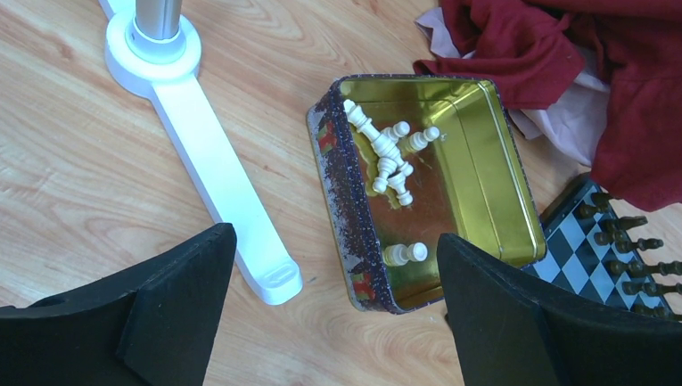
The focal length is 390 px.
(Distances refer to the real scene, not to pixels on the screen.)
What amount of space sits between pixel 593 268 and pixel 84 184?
47.3cm

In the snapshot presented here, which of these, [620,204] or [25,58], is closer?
[25,58]

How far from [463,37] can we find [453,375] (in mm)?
328

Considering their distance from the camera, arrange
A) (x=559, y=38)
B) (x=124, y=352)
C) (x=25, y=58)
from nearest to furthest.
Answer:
(x=124, y=352), (x=25, y=58), (x=559, y=38)

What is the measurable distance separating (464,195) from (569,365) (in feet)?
1.029

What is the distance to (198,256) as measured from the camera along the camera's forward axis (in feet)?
0.366

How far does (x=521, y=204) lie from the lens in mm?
339

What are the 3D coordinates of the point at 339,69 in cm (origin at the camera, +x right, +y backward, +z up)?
(-0.2, -34.2, 11.0)

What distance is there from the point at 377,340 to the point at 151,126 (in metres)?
0.226

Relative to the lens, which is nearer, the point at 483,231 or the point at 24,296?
the point at 24,296

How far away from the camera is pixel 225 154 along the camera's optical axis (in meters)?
0.255

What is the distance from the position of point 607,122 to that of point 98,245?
1.447 feet

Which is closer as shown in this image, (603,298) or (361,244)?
(361,244)

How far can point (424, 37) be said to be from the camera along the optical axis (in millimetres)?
405

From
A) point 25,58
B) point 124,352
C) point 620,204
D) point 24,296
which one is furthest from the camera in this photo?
point 620,204

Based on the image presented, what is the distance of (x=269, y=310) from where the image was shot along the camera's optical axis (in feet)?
0.866

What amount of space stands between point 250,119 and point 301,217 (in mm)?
84

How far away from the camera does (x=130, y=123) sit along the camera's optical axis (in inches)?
9.89

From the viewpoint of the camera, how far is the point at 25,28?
0.773 feet

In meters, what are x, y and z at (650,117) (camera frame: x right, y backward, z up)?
(0.278, -0.344, 0.068)

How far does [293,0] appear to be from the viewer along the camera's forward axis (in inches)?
13.28

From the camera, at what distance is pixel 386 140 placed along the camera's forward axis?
318mm

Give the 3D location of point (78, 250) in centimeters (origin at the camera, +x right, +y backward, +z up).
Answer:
(-15.4, -22.2, -3.4)
